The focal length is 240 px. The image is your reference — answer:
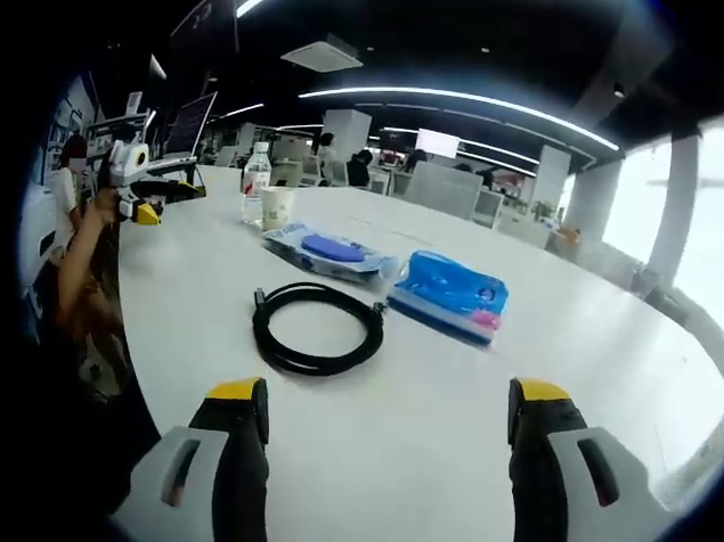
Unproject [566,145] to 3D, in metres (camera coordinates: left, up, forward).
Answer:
(-4.282, 2.792, 3.274)

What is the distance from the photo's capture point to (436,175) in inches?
55.90

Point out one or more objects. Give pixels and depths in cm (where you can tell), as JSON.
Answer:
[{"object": "cable", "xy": [317, 326]}, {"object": "blue packet", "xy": [450, 294], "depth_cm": 26.5}]

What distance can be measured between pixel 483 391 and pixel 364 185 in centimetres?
338.3

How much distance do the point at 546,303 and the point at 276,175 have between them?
535.2cm

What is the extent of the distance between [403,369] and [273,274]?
0.678 feet

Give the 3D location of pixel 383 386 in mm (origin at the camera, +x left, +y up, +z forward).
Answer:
(-16, -92, 176)

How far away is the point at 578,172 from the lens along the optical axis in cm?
346.3

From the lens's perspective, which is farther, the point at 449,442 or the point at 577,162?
the point at 577,162

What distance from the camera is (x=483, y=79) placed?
8.106 ft

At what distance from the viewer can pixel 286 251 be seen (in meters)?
0.359

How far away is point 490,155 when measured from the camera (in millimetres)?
4247

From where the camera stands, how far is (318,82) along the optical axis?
12.131 ft

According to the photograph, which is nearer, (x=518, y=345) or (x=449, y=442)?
(x=449, y=442)

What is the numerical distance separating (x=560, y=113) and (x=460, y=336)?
14.835 ft

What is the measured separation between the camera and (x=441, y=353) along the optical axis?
0.219 meters

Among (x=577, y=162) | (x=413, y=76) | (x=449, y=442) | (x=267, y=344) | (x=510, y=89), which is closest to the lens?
(x=449, y=442)

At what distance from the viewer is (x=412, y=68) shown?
2.818 metres
